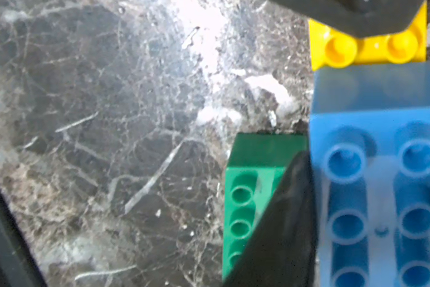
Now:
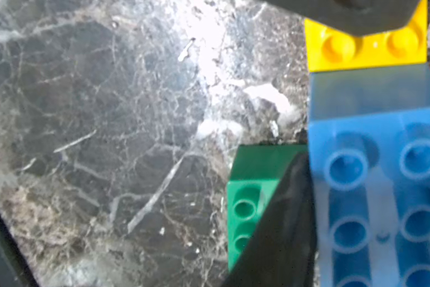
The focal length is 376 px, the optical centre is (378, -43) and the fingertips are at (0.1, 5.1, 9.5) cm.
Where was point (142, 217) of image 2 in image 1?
[139, 199]
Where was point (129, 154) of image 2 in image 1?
[129, 137]
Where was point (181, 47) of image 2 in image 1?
[185, 35]
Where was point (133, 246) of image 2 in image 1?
[130, 226]
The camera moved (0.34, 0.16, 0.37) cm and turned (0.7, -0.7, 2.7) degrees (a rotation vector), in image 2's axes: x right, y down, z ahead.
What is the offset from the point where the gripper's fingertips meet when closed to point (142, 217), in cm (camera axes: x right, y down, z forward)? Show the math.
In image 1: (139, 199)
Lens distortion: small
Corrected for the turn = (139, 199) rotated by (-0.7, 0.7, -2.7) degrees = (155, 215)
Disparity in x = 155 - 142 = 13 px
Pixels from centre = 155 - 378 = -223 px
Depth = (focal length * move right - pixels from centre * move ahead) / disparity = (376 * 0.34 - (-223) * 0.37) / 13 = (127.84 - (-82.51)) / 13 = 210.35 / 13 = 16.2 cm
Right of the camera: about -10.2 cm
Down from the camera: about 10.5 cm
Offset = (right, down, depth) - fingertips = (-10.2, 10.5, 16.2) - (0.1, 5.1, 9.5) = (-10.3, 5.4, 6.7) cm
Would closing now pinch that exact spot? no
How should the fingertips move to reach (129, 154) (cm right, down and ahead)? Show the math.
In image 1: (129, 137)
Lens distortion: small
Corrected for the turn = (129, 137) rotated by (-0.7, 0.7, -2.7) degrees = (143, 153)
Disparity in x = 143 - 129 = 14 px
Pixels from centre = 143 - 378 = -235 px
Depth = (focal length * move right - pixels from centre * move ahead) / disparity = (376 * 0.34 - (-235) * 0.37) / 14 = (127.84 - (-86.95)) / 14 = 214.79 / 14 = 15.3 cm
Right of the camera: about -10.2 cm
Down from the camera: about 7.5 cm
Offset = (right, down, depth) - fingertips = (-10.2, 7.5, 15.3) - (0.1, 5.1, 9.5) = (-10.3, 2.4, 5.8) cm
Would closing now pinch that exact spot? no
